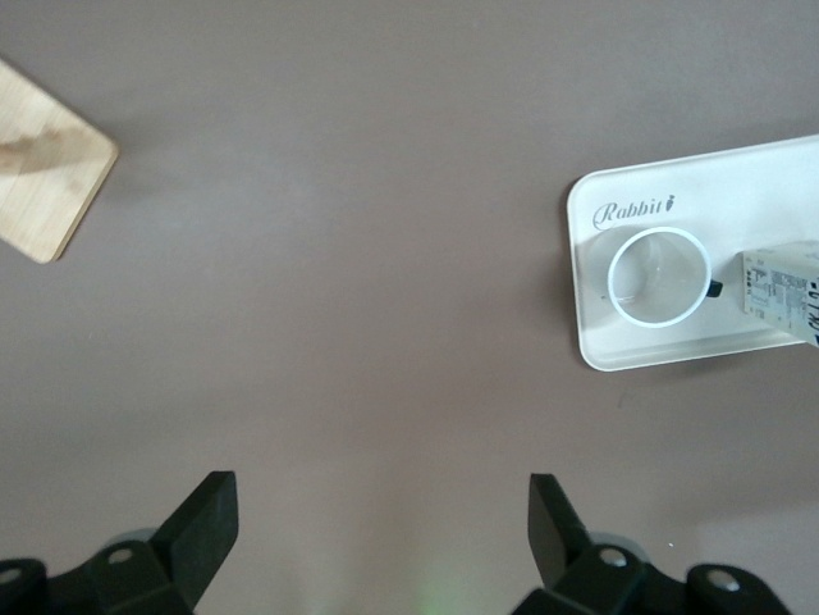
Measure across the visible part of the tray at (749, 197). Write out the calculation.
Real span ≈ 22.2 cm
Edges: (686, 157), (716, 355)
Span in pixels = √((716 − 686)² + (355 − 157)²) = 200 px
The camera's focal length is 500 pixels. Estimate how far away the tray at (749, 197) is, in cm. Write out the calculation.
Depth = focal length × real span ÷ span in pixels = 500 × 22.2 ÷ 200 = 55.5 cm
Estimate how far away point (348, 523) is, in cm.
62.6
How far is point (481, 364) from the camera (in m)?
0.57
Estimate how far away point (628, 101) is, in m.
0.51
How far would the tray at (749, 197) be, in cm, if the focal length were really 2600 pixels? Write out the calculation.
Depth = focal length × real span ÷ span in pixels = 2600 × 22.2 ÷ 200 = 288.6 cm
